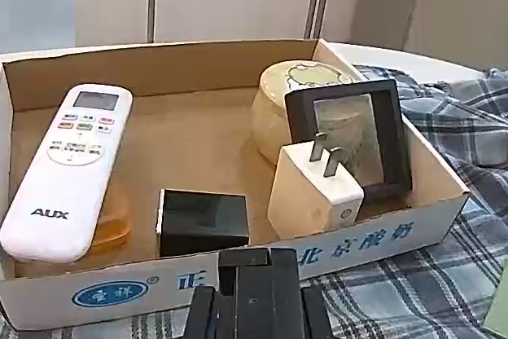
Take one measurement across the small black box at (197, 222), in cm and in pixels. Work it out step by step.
Actual size ≈ 4.1 cm
Opposite edges: (157, 224), (247, 220)
Apparent size = √((247 - 157)² + (224 - 220)²) = 90 px
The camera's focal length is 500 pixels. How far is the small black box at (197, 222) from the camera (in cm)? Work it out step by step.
Depth = focal length · actual size / apparent size = 500 · 4.1 / 90 = 22.8 cm
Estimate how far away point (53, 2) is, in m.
2.512
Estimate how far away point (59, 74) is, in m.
0.311
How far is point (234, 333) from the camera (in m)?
0.092
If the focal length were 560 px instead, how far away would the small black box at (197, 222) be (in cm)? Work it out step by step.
Depth = focal length · actual size / apparent size = 560 · 4.1 / 90 = 25.5 cm
